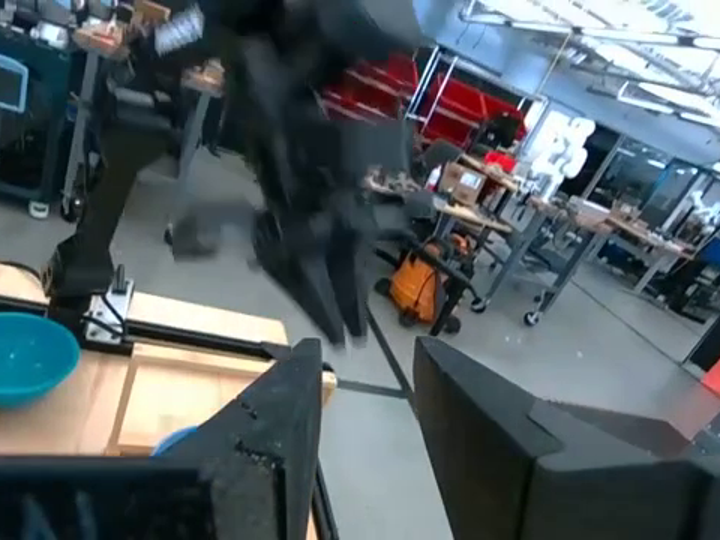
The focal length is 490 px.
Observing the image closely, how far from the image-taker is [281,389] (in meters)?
0.076

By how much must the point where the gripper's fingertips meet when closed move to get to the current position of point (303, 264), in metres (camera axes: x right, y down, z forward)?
(-0.037, -0.022, 0.190)

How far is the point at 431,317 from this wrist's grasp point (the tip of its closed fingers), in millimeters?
3128

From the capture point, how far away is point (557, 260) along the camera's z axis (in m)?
4.583

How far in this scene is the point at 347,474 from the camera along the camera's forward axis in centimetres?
185.0

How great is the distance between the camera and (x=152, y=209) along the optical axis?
3198 mm

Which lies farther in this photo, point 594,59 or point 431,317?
point 594,59

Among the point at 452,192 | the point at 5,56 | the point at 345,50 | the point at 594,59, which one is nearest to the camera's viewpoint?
the point at 345,50

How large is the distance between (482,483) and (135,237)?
10.004ft

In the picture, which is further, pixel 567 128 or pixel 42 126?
pixel 567 128

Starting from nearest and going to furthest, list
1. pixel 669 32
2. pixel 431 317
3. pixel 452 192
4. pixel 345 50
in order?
pixel 345 50
pixel 431 317
pixel 452 192
pixel 669 32

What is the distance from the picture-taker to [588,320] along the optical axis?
475.1 cm

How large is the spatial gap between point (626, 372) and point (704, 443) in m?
1.780

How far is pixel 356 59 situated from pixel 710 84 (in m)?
6.355

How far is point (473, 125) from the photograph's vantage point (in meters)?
4.798

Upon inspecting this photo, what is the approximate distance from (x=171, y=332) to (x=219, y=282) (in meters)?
2.024

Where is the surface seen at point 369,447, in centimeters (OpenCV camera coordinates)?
(3.5, 74.7, 203.8)

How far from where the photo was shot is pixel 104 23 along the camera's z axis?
257.1 cm

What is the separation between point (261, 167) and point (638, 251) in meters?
7.118

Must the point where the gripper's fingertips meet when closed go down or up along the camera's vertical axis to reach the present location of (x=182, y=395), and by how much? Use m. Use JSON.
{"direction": "down", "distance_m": 0.170}

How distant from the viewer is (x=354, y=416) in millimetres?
2173

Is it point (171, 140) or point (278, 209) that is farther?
point (171, 140)

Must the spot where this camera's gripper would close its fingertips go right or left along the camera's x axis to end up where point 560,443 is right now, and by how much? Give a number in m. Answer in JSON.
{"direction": "right", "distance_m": 0.024}

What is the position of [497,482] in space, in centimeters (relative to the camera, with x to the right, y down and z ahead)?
(1.9, 2.9, 6.8)

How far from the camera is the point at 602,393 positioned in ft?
11.222

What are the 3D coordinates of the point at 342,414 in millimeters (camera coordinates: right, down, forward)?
(-82, 643, 2149)

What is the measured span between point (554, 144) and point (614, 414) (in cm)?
178.5
